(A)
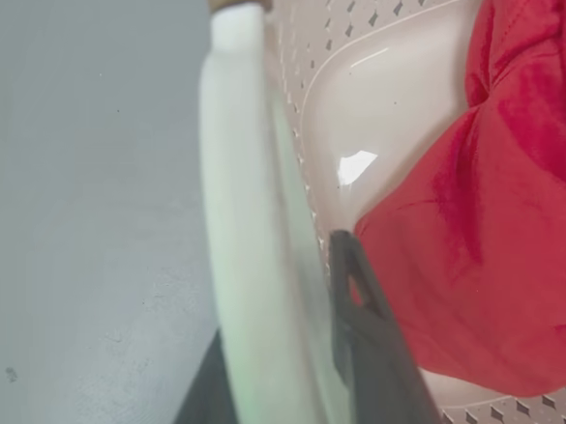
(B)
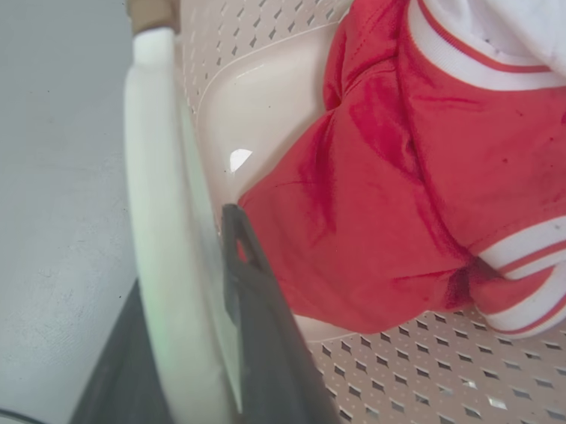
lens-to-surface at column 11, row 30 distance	35 centimeters
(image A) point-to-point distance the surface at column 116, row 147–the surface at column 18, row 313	13 centimeters
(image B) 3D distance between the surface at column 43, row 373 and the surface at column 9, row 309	8 centimeters
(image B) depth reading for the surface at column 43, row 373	38 centimeters
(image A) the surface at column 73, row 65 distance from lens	34 centimeters
